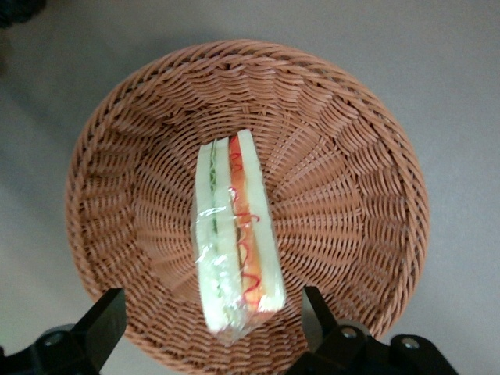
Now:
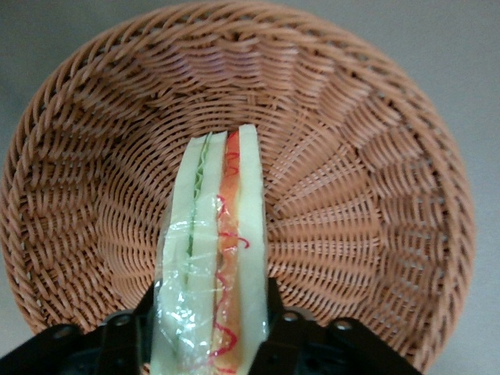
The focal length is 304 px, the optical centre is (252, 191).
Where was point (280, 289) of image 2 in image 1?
[286, 258]
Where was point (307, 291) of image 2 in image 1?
[307, 257]
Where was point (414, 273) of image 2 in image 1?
[388, 232]
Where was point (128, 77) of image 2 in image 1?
[150, 104]
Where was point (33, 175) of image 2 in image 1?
[87, 186]
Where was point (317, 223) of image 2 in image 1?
[309, 201]
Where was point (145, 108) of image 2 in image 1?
[164, 126]
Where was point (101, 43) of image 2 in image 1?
[130, 82]
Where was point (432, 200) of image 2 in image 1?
[391, 172]
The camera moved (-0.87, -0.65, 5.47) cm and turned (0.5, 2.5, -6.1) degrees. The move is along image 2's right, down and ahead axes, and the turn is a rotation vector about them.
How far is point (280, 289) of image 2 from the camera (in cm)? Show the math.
Match in image 1: (286, 258)
Lens distortion: small
Without the rotation = (286, 258) rotated by (-0.5, -2.5, 6.1) degrees = (265, 263)
Shift in y = 263 − 289 = -26 px
Pixels from centre = 263 − 191 = 72 px
Depth = (focal length × move down − pixels from centre × move ahead) / shift = (304 × (-0.65) − 72 × 5.47) / (-26) = (-197.6 − 393.84) / (-26) = -591.44 / (-26) = 22.7 cm
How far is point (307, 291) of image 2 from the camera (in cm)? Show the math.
Match in image 1: (307, 257)
Lens distortion: small
Without the rotation = (307, 257) rotated by (-0.5, -2.5, 6.1) degrees = (286, 264)
Shift in y = 264 − 291 = -27 px
Pixels from centre = 264 − 191 = 73 px
Depth = (focal length × move down − pixels from centre × move ahead) / shift = (304 × (-0.65) − 73 × 5.47) / (-27) = (-197.6 − 399.31) / (-27) = -596.91 / (-27) = 22.1 cm
